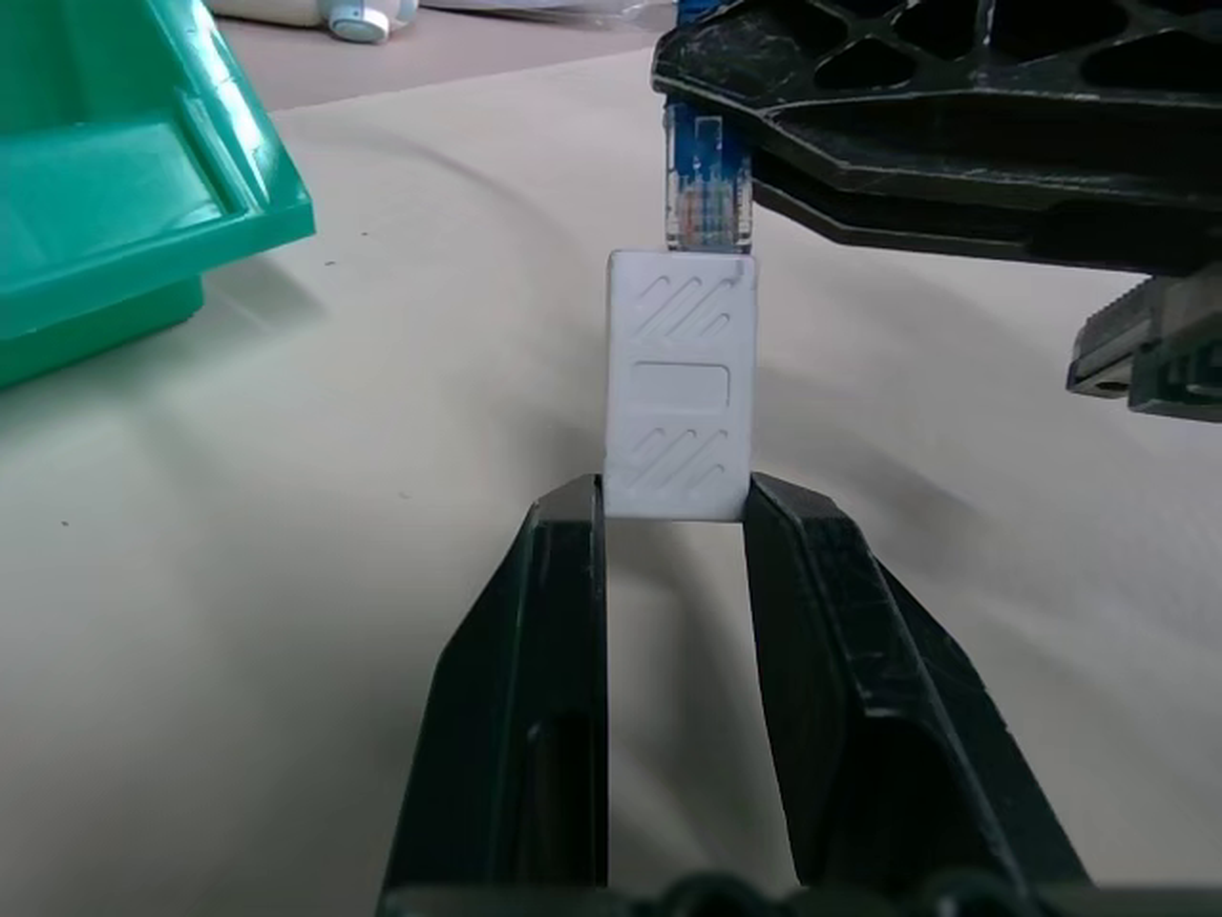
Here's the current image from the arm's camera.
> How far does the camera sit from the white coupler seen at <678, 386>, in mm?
approx. 97mm
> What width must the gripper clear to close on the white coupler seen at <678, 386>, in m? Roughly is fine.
approx. 0.02m
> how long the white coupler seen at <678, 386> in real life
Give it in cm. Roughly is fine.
approx. 3cm
